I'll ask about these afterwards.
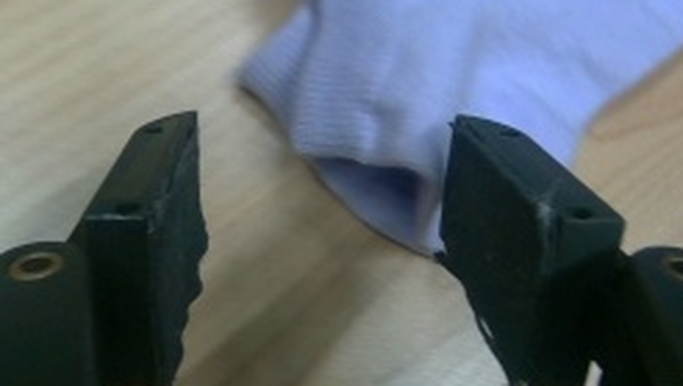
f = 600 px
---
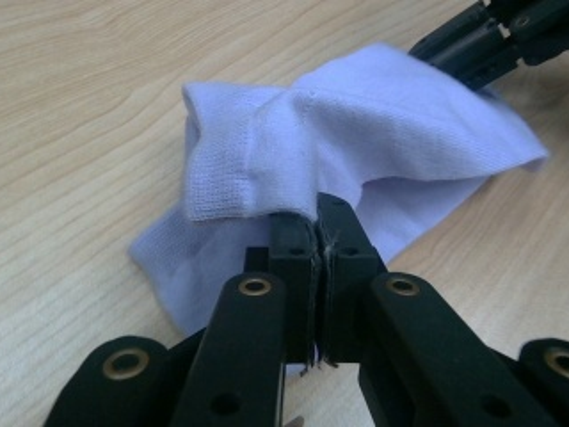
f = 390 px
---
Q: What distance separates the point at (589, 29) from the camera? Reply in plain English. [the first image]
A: Maybe 6.2in.
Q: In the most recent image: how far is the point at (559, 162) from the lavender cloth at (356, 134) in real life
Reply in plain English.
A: Best guess: 5.6in.
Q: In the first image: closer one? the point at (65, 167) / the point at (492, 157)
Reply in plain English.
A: The point at (492, 157) is nearer.
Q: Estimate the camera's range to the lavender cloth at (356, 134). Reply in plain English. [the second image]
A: Its depth is about 4.7in.
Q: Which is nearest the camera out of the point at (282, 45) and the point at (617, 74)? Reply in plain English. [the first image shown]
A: Going with the point at (282, 45).
